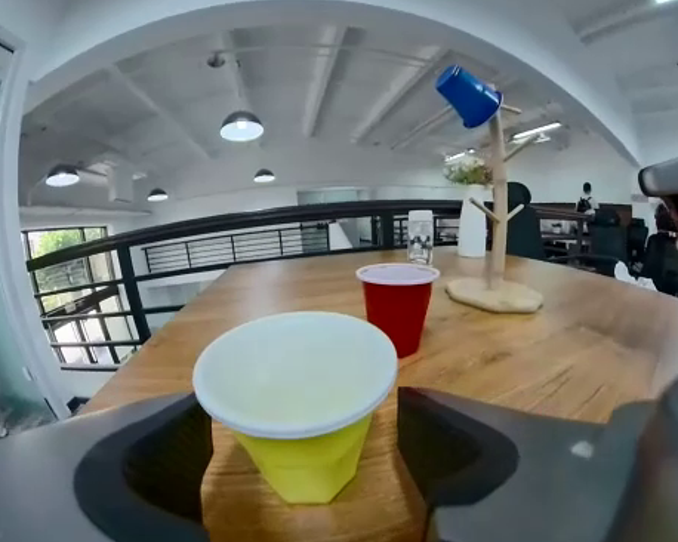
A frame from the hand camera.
Input: Let me know the depth of pixel (187,163). In feet, please. Just the number.
Output: 16
Input: Tell me which of pixel (141,314) and pixel (472,194) sits nearer to the lens.
Output: pixel (472,194)
Input: closest to cam between pixel (398,178) and pixel (394,104)?
Output: pixel (394,104)
Input: How far from the camera would you say pixel (271,92) is in feet? Just the number.
Output: 11
Input: Using depth, how far is pixel (187,163) from pixel (472,194) in feet? Just the number.
Output: 22
